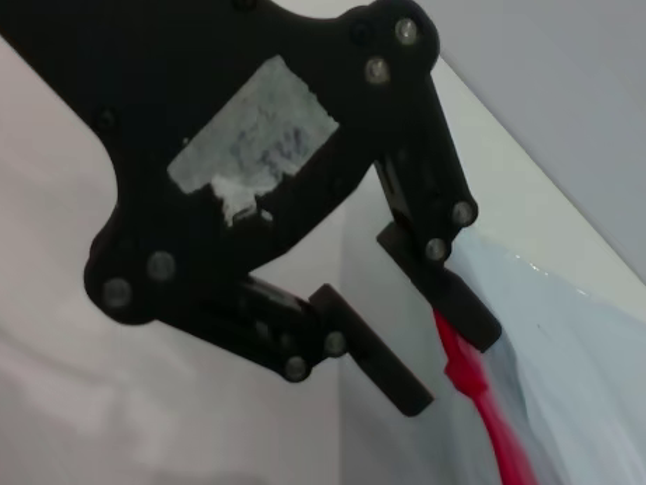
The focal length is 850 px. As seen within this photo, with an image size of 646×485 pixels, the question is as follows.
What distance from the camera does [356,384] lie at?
32.8cm

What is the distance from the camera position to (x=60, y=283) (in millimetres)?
307

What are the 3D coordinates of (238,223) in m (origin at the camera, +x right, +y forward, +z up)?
(-0.013, 0.129, 0.003)

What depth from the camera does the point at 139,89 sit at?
4.67 inches

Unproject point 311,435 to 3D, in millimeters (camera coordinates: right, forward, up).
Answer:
(-4, 304, -68)

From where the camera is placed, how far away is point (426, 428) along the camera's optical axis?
12.85 inches

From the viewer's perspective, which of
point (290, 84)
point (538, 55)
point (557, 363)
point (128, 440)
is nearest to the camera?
point (290, 84)

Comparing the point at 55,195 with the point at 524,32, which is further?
the point at 524,32

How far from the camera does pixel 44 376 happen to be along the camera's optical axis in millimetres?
281

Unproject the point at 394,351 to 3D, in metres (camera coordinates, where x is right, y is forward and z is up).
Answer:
(0.029, 0.347, -0.044)

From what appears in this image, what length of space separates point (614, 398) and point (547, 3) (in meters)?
0.219

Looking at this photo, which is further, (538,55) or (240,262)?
(538,55)

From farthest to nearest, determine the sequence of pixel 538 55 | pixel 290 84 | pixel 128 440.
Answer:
pixel 538 55
pixel 128 440
pixel 290 84

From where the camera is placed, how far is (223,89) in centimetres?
12.1

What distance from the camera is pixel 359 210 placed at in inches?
15.74

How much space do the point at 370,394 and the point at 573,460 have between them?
83 millimetres

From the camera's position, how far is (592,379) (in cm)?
37.3

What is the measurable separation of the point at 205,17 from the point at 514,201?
1.185 ft

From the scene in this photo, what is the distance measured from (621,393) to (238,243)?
11.56 inches

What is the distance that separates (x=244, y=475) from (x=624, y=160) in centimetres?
27.3

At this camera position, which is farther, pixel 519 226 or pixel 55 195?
pixel 519 226

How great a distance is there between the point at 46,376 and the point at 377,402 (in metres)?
0.120

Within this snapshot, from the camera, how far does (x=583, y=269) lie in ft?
1.440
